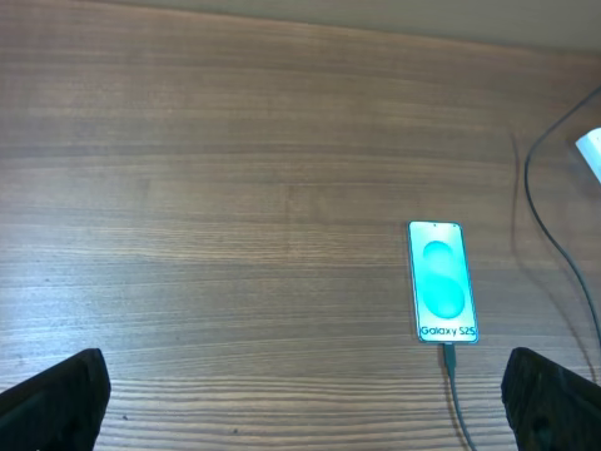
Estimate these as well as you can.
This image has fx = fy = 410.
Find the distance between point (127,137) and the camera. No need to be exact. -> 50 cm
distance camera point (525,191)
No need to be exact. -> 54 cm
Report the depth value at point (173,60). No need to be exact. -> 55 cm
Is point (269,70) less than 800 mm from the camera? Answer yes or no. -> yes
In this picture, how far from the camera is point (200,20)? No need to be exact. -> 59 cm
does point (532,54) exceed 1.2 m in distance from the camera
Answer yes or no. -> no
